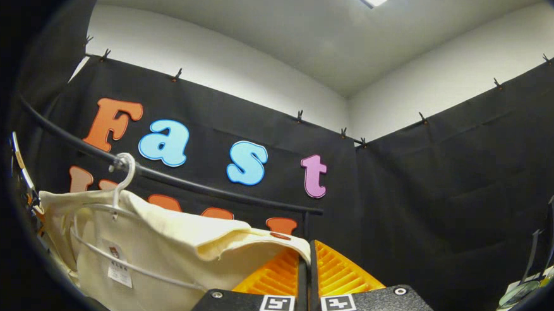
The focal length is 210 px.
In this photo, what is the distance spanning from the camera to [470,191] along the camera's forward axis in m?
0.704

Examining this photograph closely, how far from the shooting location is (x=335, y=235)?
3.662 feet

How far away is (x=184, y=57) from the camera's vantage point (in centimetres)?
155.9

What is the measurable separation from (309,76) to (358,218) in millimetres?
2150

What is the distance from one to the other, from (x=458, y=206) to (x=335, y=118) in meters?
2.070

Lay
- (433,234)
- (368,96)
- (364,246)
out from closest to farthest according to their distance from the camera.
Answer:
1. (433,234)
2. (364,246)
3. (368,96)

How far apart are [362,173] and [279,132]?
73.0 centimetres

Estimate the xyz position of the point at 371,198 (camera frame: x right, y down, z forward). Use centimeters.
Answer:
(64.8, 34.8, 126.4)

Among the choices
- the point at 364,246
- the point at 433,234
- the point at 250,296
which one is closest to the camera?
the point at 250,296

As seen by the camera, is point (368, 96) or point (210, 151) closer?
point (210, 151)

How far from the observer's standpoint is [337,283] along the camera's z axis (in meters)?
0.084

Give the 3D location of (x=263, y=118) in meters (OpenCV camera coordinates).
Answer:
(-0.086, -0.261, 1.235)

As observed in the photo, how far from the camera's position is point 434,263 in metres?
0.706

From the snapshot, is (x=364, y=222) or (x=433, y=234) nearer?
(x=433, y=234)

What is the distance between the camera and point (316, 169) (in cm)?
126.8

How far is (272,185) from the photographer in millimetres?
1100

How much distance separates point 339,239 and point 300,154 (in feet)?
2.164

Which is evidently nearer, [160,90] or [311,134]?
[160,90]

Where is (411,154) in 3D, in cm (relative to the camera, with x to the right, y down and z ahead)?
(90.3, 0.4, 114.8)

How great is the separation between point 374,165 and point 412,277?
95.3cm

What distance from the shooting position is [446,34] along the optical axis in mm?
1181

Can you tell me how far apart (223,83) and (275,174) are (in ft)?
4.047

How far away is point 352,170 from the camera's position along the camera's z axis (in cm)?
142.4
